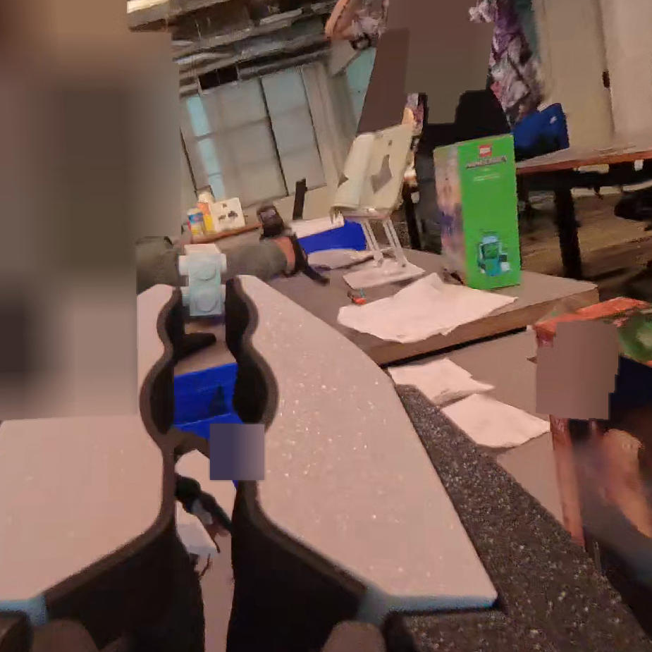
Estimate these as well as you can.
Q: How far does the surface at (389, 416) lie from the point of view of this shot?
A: 91 mm.
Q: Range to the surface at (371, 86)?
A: 1441 mm.
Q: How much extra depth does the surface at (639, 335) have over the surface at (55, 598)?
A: 303 mm.
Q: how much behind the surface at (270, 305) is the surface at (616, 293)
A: 2911 mm.
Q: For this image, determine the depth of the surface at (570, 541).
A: 77 mm.
